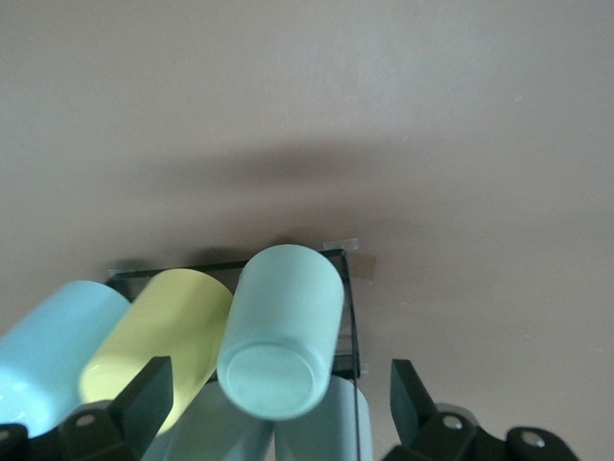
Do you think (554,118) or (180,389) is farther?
(554,118)

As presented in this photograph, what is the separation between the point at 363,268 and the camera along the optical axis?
13.22 inches

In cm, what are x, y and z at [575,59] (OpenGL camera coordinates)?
(19.7, 12.8, -27.3)

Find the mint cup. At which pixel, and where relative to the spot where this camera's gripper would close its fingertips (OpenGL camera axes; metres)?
(284, 336), offset (-0.002, 0.008, -0.021)

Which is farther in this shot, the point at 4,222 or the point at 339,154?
the point at 4,222

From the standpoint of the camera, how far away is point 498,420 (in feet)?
1.240

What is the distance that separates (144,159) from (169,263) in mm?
97

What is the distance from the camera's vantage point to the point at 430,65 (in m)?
0.281

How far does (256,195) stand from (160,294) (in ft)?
0.401

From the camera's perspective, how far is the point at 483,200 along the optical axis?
12.19 inches

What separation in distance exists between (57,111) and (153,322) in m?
0.220

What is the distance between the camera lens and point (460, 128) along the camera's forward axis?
0.962 ft

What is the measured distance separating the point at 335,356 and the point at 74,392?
220mm

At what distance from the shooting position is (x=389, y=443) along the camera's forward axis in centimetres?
39.6

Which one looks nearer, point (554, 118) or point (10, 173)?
point (554, 118)

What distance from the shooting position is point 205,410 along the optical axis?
10.46 inches

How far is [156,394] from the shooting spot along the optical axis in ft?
0.444

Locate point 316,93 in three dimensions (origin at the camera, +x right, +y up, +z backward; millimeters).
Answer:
(5, 109, -292)
